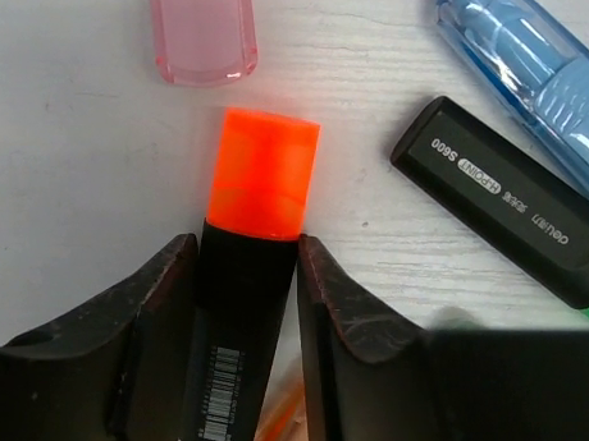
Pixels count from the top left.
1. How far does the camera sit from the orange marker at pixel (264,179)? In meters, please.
The depth is 0.131 m.
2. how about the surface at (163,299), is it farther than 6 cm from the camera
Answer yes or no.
yes
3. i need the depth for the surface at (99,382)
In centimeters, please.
Close to 6.5 cm.
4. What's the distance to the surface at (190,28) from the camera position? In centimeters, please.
Depth: 12.2 cm.
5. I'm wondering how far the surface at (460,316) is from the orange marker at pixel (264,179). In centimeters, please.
approx 7.9 cm
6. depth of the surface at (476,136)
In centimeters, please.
About 13.6 cm.
